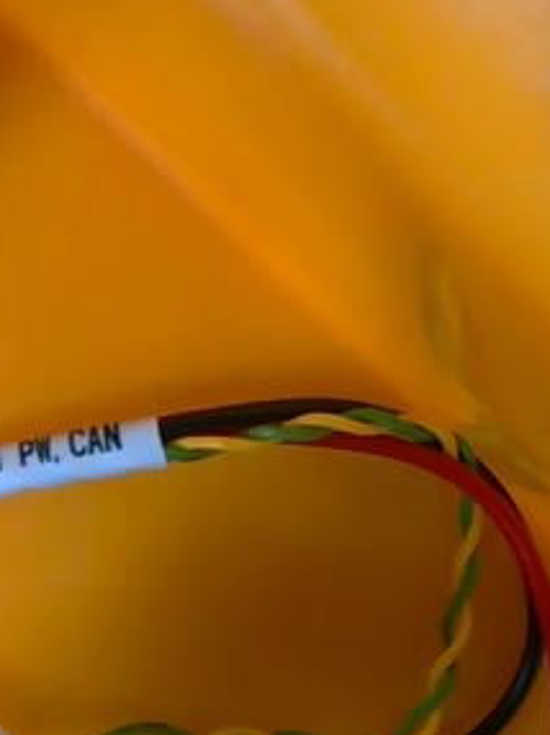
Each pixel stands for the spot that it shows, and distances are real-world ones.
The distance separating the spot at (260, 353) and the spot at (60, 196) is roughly 0.023 m.
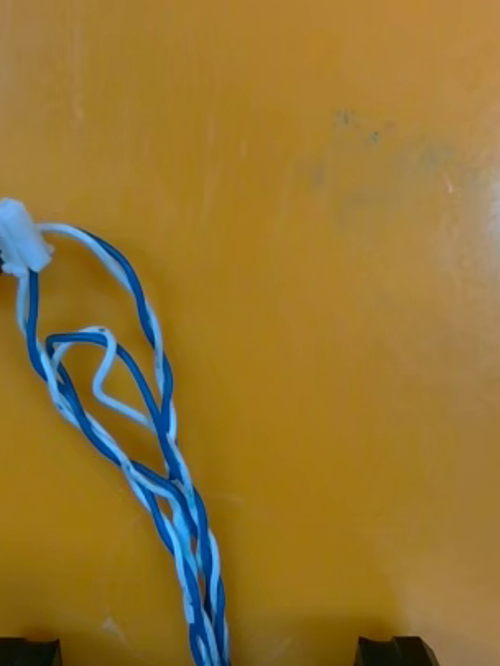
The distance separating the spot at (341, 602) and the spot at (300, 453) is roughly 0.026 m.
